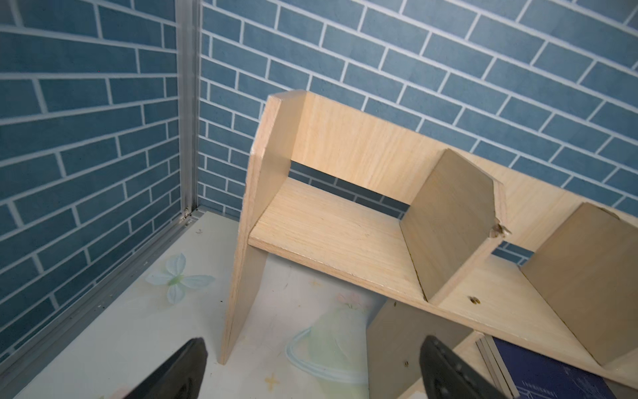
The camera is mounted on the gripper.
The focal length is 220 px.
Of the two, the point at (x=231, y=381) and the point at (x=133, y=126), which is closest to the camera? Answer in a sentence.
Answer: The point at (x=231, y=381) is closer.
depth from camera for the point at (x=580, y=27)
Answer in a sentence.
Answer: The point at (x=580, y=27) sits about 14.6 inches away.
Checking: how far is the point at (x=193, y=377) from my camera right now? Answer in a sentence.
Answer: I'd say 3.4 inches.
